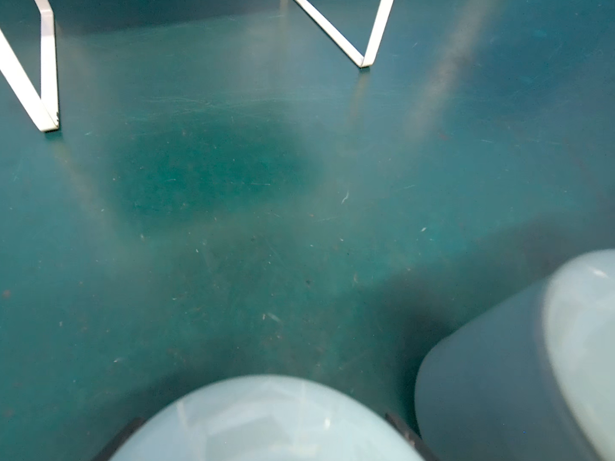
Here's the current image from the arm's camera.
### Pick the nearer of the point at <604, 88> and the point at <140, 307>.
the point at <140, 307>

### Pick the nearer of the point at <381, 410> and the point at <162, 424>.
the point at <162, 424>

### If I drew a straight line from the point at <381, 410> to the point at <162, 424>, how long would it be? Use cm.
9.7 centimetres

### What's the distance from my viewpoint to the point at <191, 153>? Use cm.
19.8 centimetres

